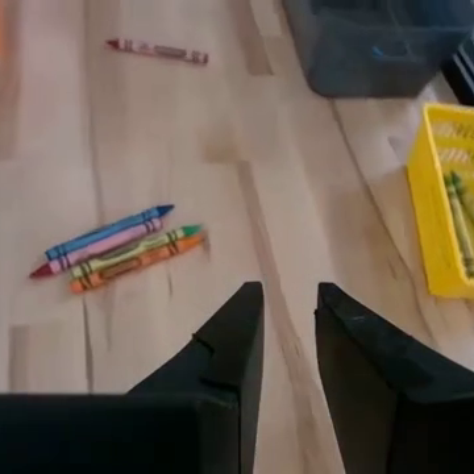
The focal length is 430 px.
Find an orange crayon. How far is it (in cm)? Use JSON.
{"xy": [182, 245], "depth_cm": 29.9}
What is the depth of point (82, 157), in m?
0.326
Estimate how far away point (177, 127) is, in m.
0.355
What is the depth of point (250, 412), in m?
0.074
